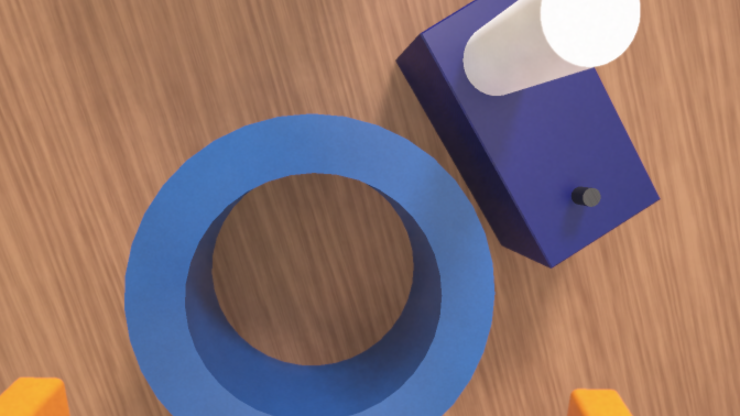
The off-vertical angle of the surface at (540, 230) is 89 degrees.
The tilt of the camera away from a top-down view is 8 degrees.
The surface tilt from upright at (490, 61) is 0 degrees.
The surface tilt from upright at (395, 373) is 0 degrees.
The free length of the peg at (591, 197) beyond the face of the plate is 8 mm.
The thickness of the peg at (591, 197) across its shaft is 6 mm.
